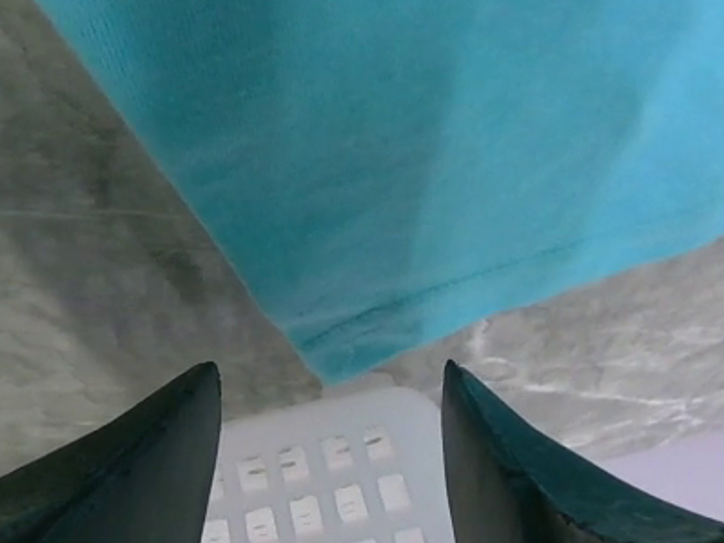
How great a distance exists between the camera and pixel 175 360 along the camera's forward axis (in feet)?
0.52

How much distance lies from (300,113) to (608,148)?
6.0cm

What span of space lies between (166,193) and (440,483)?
9.9 cm

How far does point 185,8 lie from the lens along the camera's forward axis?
0.08m

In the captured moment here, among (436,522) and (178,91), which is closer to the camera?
(178,91)

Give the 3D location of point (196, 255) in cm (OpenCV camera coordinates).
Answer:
(-2.9, -0.3, 12.6)

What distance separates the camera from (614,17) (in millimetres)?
101

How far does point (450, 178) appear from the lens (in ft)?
0.41

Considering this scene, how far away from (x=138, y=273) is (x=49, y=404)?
0.06 m

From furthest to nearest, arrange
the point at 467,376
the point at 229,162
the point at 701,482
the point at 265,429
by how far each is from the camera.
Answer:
the point at 701,482
the point at 265,429
the point at 467,376
the point at 229,162

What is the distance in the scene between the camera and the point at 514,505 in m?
0.08

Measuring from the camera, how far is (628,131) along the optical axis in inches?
4.96

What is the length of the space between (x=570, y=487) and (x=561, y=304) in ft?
0.37

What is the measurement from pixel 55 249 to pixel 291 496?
0.278 feet

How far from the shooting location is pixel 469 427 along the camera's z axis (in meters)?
0.11

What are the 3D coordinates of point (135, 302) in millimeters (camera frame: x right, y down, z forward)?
(-43, 6, 134)

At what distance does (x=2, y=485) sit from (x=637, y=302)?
172 millimetres

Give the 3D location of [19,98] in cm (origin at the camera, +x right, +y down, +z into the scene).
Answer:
(-4.2, -2.1, 8.7)

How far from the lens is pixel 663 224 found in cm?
16.0

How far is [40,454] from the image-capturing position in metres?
0.18

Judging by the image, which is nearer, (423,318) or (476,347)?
(423,318)

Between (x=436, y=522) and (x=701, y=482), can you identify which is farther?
(x=701, y=482)

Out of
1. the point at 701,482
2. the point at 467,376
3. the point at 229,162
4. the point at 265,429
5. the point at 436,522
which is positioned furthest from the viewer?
the point at 701,482
